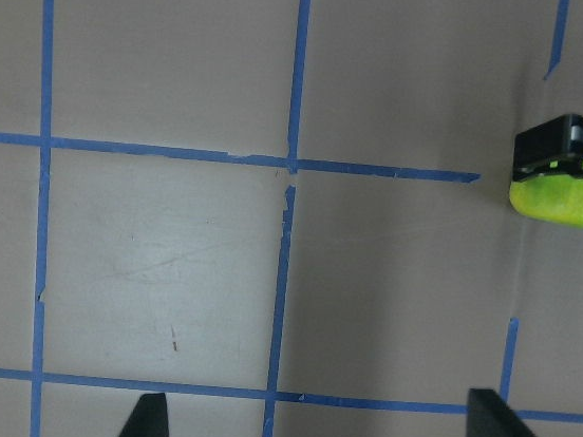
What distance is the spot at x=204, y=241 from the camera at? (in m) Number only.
0.482

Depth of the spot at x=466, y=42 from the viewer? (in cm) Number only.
47.2

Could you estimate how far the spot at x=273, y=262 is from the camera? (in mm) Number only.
487

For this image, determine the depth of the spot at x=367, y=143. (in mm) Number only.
478

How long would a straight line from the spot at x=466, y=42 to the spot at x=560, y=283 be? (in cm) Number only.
25.7

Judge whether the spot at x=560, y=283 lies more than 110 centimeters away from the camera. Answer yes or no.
no

